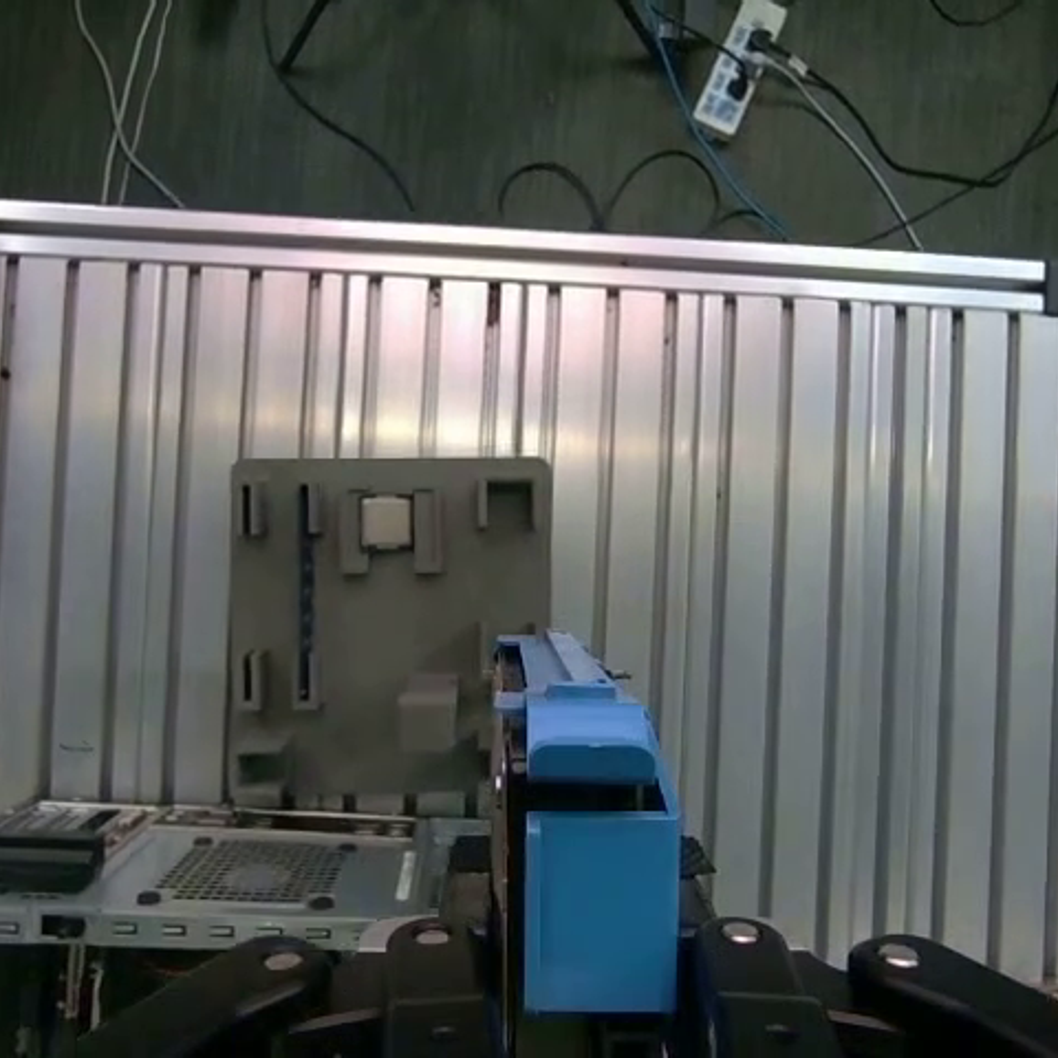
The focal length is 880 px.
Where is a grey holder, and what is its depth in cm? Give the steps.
Pixel: (378, 571)
Endpoints: (390, 461), (390, 794)
Size in pixels = 794 − 461 = 333 px
Physical size ≈ 21.7 cm
Depth = focal length × physical size ÷ size in pixels = 880 × 21.7 ÷ 333 = 57.3 cm
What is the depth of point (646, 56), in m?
1.454
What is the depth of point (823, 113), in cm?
146.8
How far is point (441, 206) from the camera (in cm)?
143.9
